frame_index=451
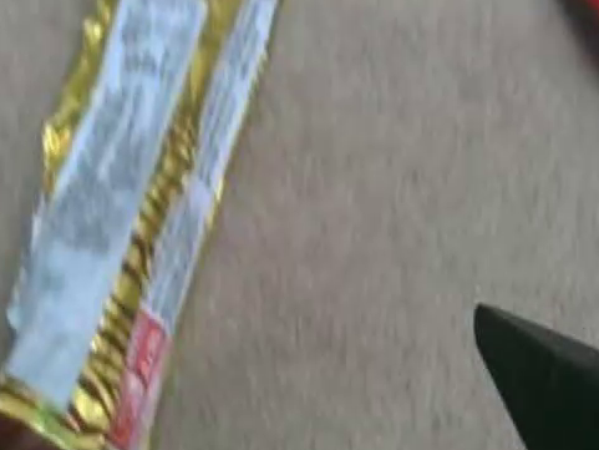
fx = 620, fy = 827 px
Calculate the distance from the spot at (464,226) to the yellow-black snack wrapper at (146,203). roughly 14.4 centimetres
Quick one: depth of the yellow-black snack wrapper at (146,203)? The camera is 20.1 centimetres from the yellow-black snack wrapper at (146,203).
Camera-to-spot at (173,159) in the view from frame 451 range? Looks like 21.4 centimetres.
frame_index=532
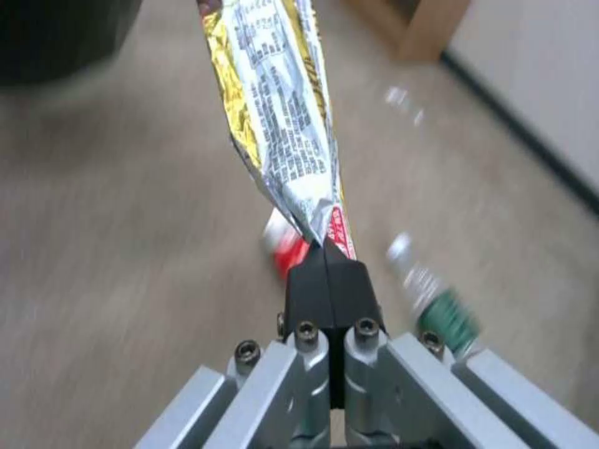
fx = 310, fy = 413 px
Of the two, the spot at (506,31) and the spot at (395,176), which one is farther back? The spot at (506,31) is the farther one.
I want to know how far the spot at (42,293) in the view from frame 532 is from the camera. It's about 30.0 centimetres away.
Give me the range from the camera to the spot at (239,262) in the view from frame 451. Its depth is about 22.7 centimetres.
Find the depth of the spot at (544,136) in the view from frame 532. Somewhere near 99.1 centimetres.
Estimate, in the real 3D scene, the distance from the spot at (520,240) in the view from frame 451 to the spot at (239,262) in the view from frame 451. approx 13.2 centimetres
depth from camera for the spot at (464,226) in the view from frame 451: Maybe 27.9 centimetres.
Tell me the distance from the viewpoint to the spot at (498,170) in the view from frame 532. Depth: 90.7 centimetres.
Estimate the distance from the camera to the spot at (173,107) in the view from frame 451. 22.2 centimetres or so.
